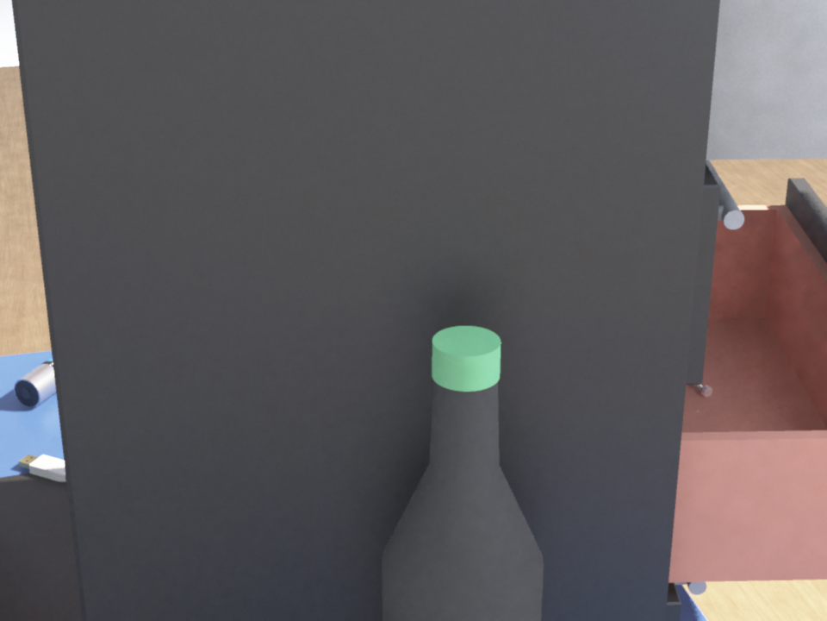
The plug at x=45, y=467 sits 1126 mm from the camera.
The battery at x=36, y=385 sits 1213 mm from the camera.
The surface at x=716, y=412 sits 952 mm from the camera.
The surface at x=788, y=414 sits 950 mm from the camera.
